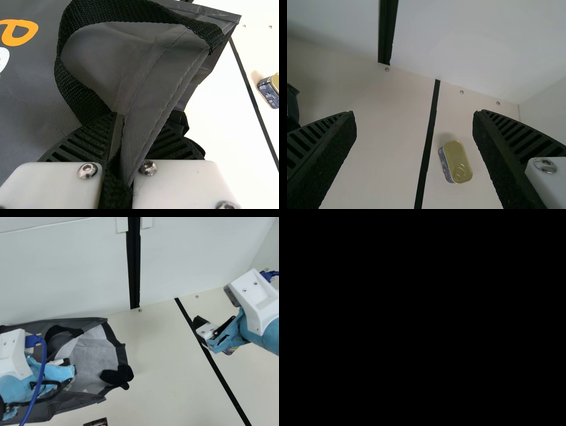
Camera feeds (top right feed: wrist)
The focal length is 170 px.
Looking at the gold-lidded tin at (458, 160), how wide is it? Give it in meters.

My estimate is 0.066 meters.

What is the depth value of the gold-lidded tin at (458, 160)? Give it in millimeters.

About 419 millimeters.

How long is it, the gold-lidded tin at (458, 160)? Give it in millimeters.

I'd guess 100 millimeters.

